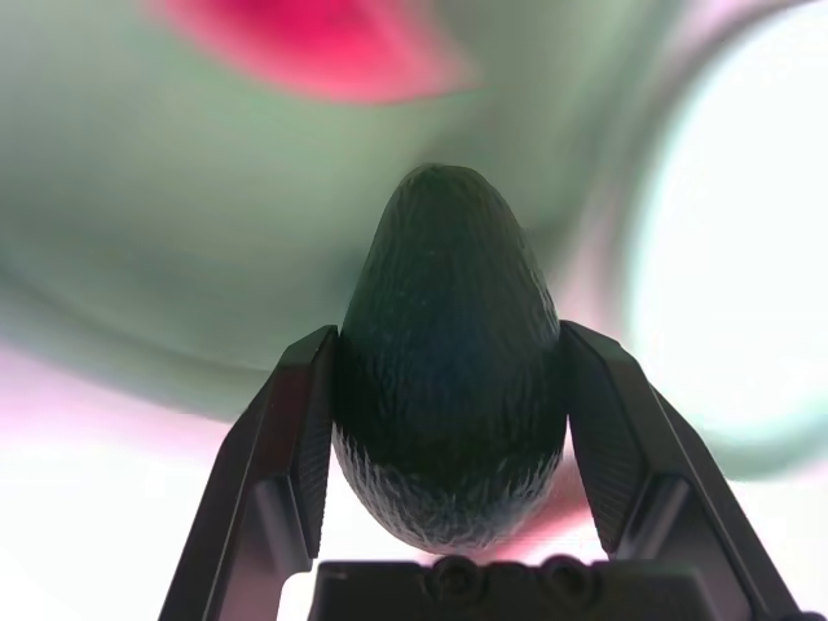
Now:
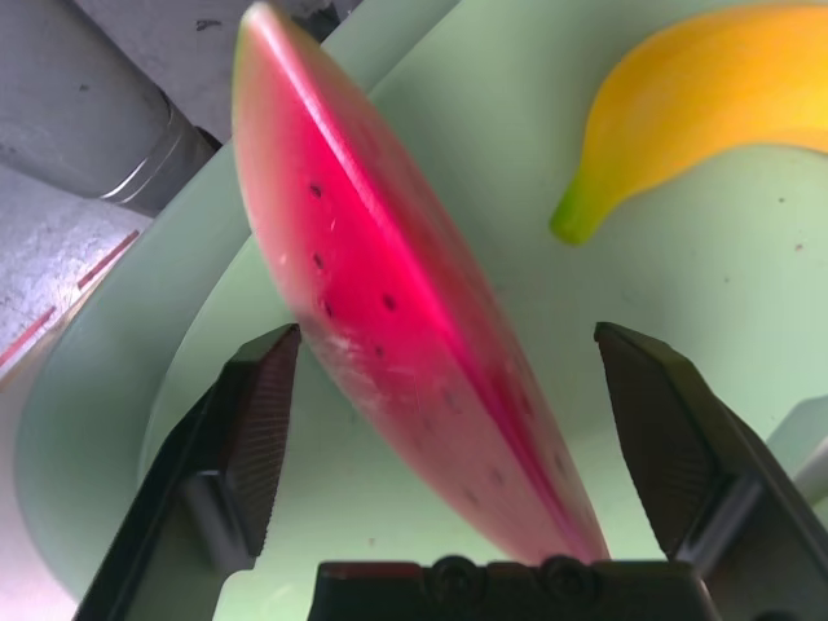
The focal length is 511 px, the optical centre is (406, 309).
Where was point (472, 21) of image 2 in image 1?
out of view
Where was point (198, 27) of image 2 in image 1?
out of view
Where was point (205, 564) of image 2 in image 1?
on the gripper
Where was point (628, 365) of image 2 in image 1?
on the gripper
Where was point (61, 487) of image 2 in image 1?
out of view
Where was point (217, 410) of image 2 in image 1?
on the gripper
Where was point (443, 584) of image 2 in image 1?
on the gripper
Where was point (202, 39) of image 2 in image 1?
out of view
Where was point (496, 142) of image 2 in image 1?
out of view
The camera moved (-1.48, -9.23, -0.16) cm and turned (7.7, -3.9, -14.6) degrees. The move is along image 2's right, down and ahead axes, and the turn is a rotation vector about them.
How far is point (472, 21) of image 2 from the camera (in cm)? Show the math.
Match in image 1: out of view, so can't triangulate
Depth ≈ 14.4 cm
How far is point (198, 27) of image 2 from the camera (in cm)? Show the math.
Match in image 1: out of view, so can't triangulate
Depth ≈ 72.7 cm
